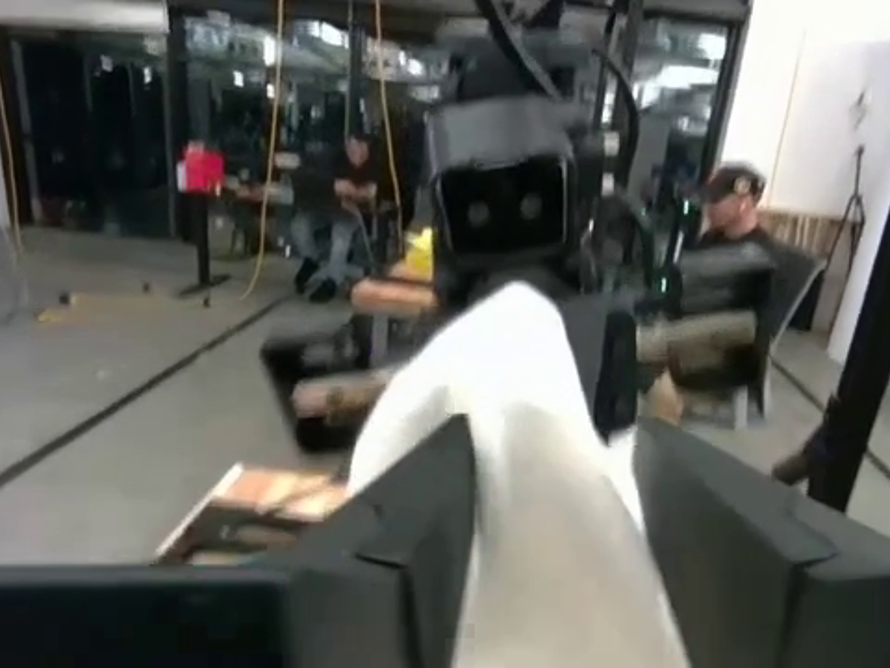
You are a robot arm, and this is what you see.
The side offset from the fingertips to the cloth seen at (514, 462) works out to 0.009 m to the left.
